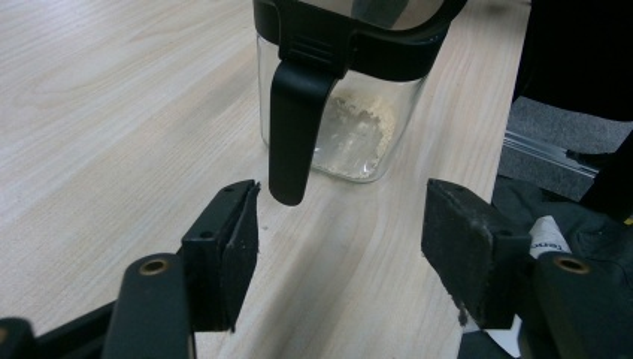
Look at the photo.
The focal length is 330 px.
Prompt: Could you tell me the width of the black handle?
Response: 0.7in.

